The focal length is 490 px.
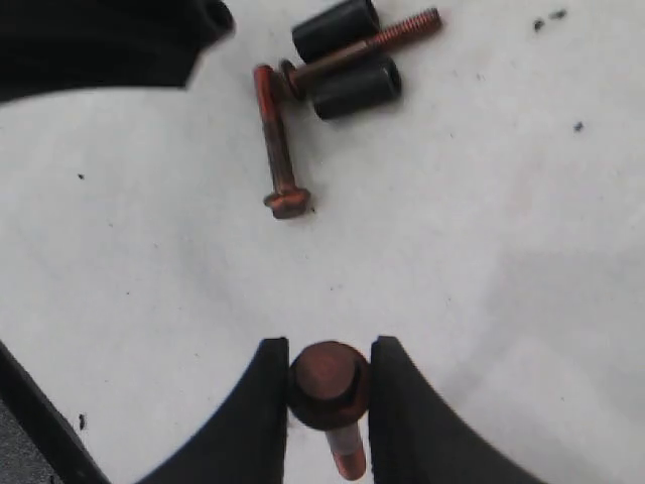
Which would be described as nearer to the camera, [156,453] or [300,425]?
[300,425]

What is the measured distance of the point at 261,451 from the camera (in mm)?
72

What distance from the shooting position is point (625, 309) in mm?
160

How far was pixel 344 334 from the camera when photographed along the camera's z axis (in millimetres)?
203

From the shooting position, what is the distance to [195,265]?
237mm

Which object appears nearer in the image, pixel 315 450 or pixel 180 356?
pixel 315 450

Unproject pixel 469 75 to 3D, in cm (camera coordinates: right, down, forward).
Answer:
(5.1, -5.4, 18.3)

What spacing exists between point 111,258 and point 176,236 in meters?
0.046

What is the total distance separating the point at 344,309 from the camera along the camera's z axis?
0.203 metres

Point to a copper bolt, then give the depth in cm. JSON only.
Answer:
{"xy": [331, 392], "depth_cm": 9.6}

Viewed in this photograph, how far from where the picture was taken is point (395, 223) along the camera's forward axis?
0.194 metres

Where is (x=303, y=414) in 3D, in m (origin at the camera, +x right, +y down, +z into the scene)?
(-0.005, 0.038, 0.099)

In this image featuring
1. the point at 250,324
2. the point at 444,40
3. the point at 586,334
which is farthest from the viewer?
the point at 250,324

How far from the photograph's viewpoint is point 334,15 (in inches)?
7.64

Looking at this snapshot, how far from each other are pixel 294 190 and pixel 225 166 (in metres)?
0.047

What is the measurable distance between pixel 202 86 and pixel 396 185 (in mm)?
111

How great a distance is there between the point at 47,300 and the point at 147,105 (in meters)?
0.127

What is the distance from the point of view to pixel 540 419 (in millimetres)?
171
